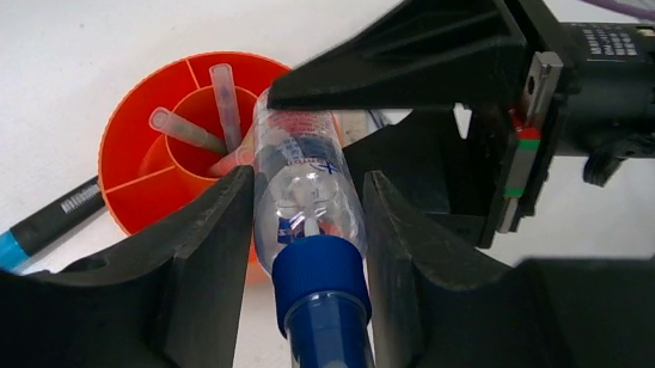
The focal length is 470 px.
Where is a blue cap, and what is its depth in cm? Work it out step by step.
Position in the image: (318, 264)
Edge pixels: (275, 290), (362, 274)
Span in the image = √((362 - 275)² + (290 - 274)²) = 88 px
Physical span ≈ 2.0 cm
Distance from the camera = focal length × physical span / span in the image = 470 × 2.0 / 88 = 10.7 cm
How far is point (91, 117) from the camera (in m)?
0.391
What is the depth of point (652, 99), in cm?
16.8
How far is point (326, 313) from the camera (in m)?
0.096
